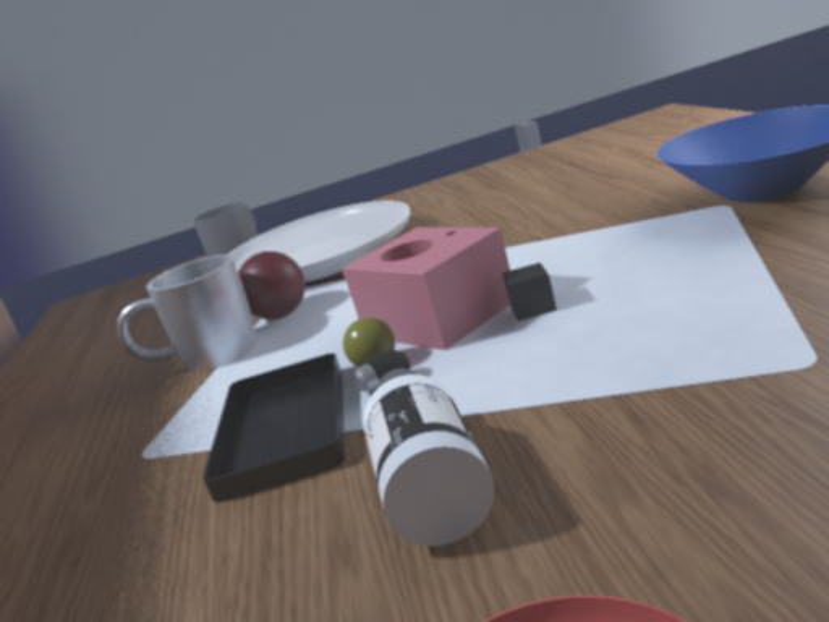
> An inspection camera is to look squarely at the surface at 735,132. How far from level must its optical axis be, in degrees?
About 42 degrees.
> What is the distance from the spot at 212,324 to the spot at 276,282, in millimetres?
About 80 mm.
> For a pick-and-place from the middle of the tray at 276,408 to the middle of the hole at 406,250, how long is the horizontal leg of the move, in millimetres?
About 166 mm.
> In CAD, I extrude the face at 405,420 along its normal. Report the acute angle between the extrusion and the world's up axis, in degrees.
About 8 degrees.
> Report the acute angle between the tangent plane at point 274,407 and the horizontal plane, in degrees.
About 0 degrees.
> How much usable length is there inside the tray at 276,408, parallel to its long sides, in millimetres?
About 139 mm.
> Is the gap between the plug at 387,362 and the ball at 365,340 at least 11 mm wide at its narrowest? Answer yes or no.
No.
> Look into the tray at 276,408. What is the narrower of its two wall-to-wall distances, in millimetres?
About 81 mm.
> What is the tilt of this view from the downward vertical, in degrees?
About 69 degrees.
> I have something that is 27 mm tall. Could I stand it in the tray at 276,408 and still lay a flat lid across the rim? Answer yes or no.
No.
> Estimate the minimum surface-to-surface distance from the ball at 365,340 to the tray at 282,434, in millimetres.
About 7 mm.
